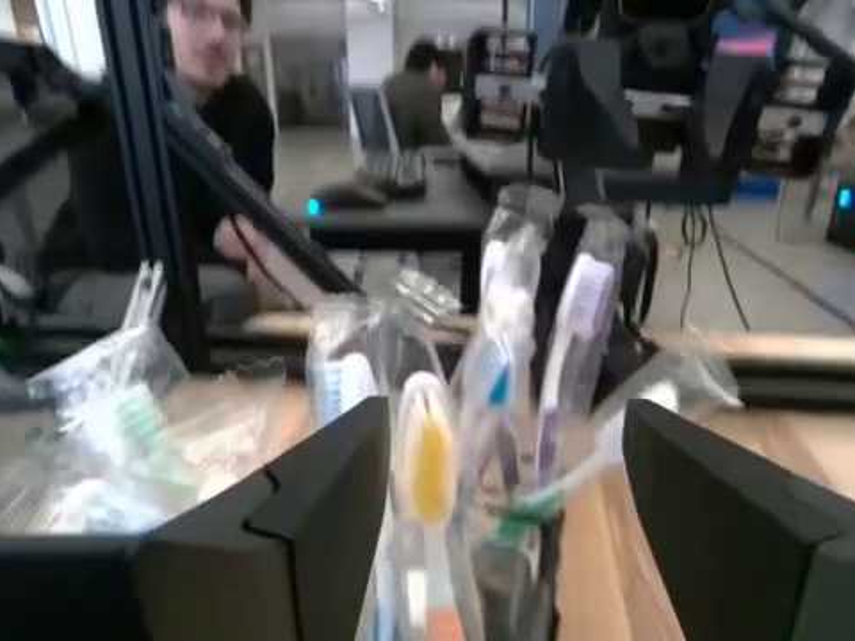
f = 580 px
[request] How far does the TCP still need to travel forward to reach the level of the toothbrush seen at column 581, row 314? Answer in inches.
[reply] 4.7 inches
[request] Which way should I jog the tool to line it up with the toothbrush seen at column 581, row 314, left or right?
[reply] Right
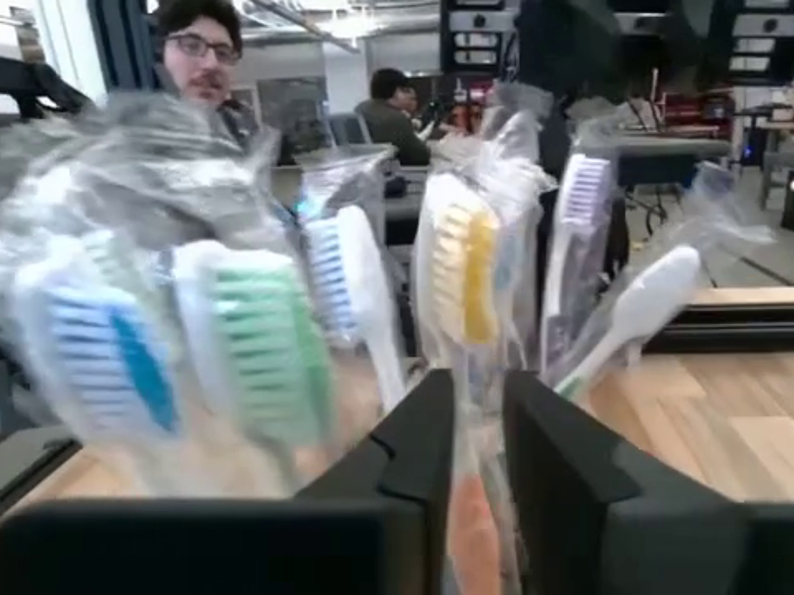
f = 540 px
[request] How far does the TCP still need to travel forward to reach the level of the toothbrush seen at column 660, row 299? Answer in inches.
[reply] 2.2 inches
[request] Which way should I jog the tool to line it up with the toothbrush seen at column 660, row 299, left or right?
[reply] Right
